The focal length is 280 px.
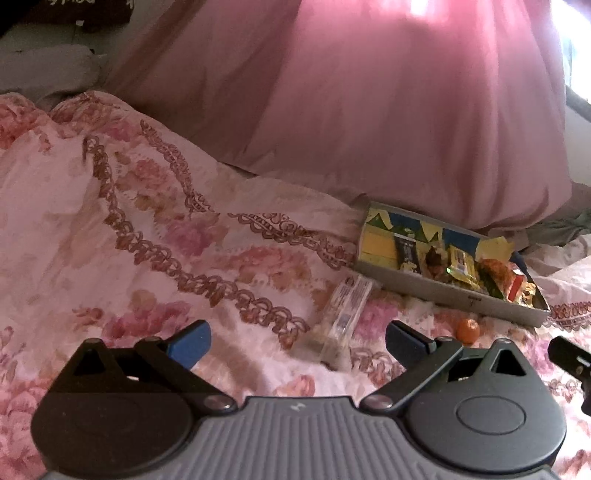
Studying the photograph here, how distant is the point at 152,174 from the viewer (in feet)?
1.330

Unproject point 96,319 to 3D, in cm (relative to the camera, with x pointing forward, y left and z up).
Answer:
(23.7, 22.3, -7.1)

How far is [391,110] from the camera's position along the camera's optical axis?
0.619 metres

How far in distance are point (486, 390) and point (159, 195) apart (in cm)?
47.4

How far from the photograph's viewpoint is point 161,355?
0.269 feet

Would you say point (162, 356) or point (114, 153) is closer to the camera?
point (162, 356)

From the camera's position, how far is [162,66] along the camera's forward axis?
1.959 feet

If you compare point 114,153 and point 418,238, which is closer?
point 114,153

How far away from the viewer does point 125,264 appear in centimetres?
32.7

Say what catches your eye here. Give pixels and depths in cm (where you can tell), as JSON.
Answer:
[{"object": "floral quilt", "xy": [148, 236], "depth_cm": 38.0}, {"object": "dark sachet", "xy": [408, 255], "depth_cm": 43.2}, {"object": "clear packet", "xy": [345, 314]}]

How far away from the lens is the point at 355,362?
0.260 meters

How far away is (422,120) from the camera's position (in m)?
0.592

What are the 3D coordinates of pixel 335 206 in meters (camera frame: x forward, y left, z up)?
(0.556, -0.077, 0.103)

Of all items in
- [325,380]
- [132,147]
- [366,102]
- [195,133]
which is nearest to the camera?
[325,380]

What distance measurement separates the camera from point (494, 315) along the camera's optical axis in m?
0.327

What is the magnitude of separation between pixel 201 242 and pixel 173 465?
0.402m

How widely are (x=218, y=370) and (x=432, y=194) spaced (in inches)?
24.61

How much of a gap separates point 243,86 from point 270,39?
0.171m
